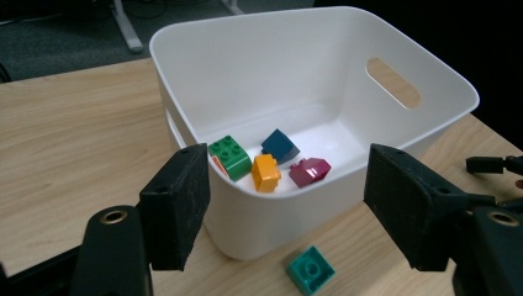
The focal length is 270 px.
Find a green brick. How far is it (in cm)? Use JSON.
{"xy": [233, 157], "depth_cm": 29.8}
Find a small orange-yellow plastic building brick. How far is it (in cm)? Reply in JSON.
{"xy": [265, 173], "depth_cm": 29.0}
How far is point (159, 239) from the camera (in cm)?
7.1
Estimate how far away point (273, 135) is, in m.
0.322
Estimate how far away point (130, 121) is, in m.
0.339
